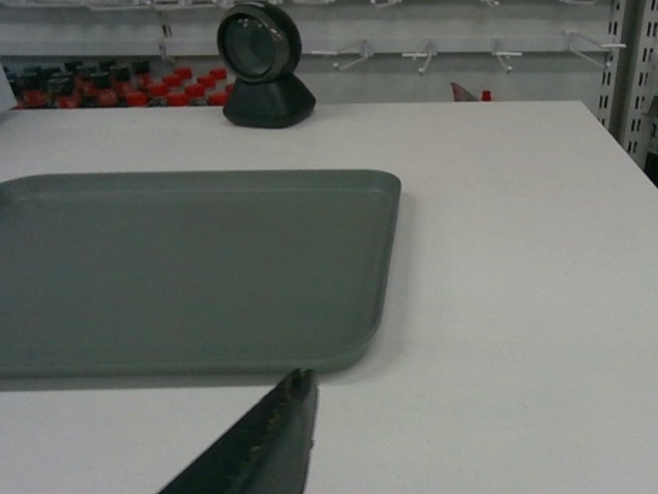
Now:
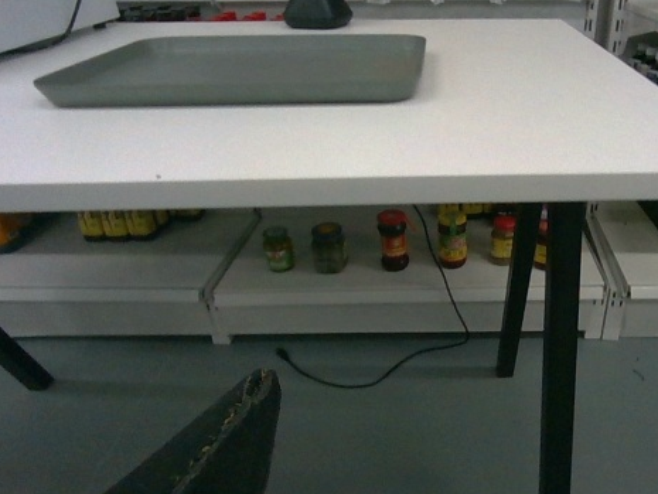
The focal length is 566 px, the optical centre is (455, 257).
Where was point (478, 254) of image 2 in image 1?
hidden
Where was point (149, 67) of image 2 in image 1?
[10, 220]
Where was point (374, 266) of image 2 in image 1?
hidden
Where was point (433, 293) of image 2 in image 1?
hidden
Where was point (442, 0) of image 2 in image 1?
[434, 53]
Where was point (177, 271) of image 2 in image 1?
hidden
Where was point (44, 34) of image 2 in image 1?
out of view
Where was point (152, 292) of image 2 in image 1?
hidden
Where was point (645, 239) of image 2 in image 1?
out of view
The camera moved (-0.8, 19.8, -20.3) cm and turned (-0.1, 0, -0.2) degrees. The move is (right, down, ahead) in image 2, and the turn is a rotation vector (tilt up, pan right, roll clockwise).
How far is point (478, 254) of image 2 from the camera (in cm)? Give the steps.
In image 1: hidden, so can't triangulate
Depth ≈ 141.1 cm
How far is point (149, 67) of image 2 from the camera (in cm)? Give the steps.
In image 1: (10, 220)
Lens distortion: small
Corrected for the turn = (10, 220) rotated by (0.1, 0, 0.2) degrees = (10, 217)
Shift in y = 217 - 67 = 150 px
Pixels from centre = 217 - 257 = -40 px
Depth = (focal length · move down - pixels from centre · move ahead) / shift = (566 · 19.8 - (-40) · (-20.3)) / 150 = (11206.8 - 812) / 150 = 10394.8 / 150 = 69.3 cm
